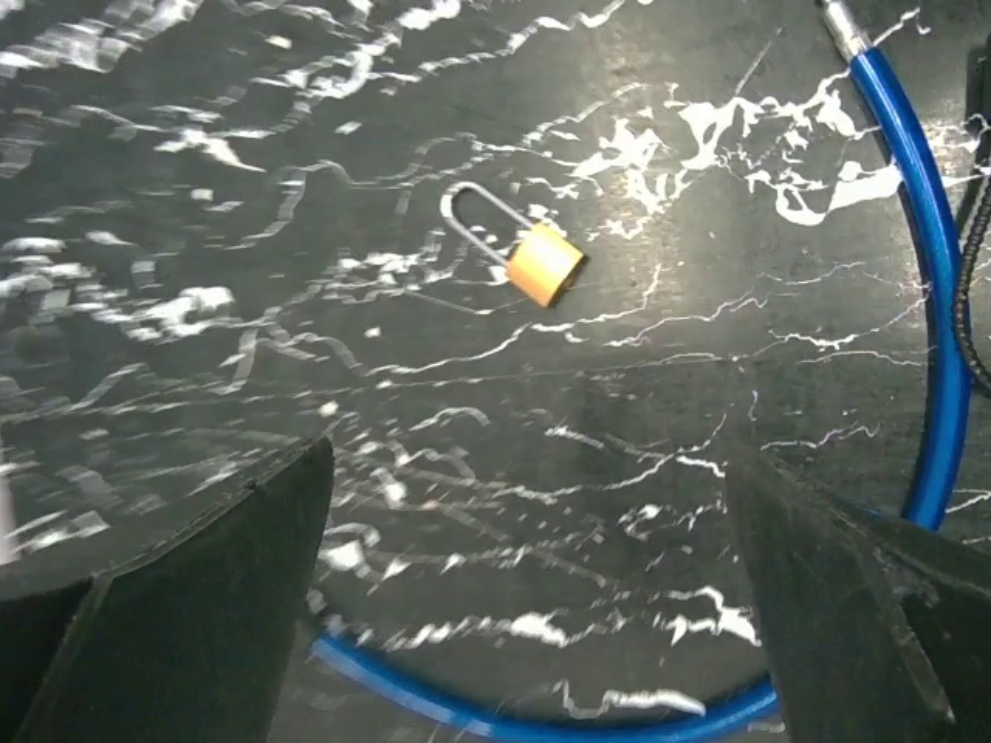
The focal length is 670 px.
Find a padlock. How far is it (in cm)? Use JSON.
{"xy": [545, 262], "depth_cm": 30.1}
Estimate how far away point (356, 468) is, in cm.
35.3
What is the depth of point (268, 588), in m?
0.12
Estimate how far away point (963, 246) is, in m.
0.26
